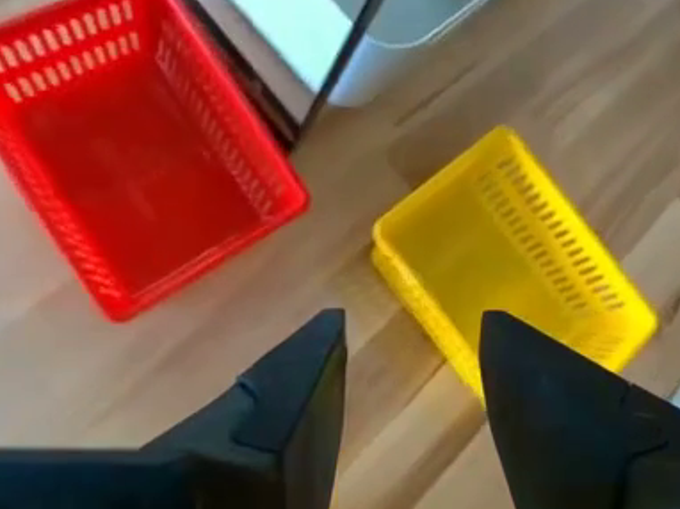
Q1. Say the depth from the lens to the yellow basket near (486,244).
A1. 38.4 cm

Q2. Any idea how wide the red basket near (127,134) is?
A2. 11.3 cm

